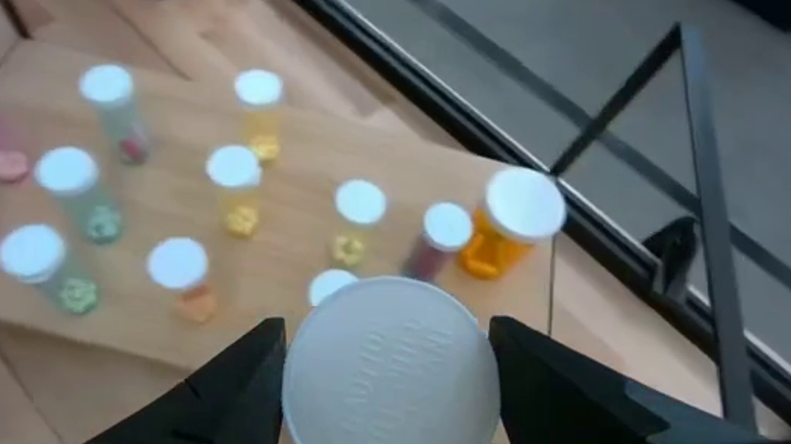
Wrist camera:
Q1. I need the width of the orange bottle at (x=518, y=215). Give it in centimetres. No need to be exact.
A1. Looks like 4 cm.

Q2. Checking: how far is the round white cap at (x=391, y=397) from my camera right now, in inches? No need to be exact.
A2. 4 in.

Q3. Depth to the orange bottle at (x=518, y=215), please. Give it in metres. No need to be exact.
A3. That's 0.26 m.

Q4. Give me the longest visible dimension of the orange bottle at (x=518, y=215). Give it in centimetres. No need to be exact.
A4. That's around 7 cm.

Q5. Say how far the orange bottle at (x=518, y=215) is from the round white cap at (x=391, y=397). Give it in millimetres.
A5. Looks like 189 mm.

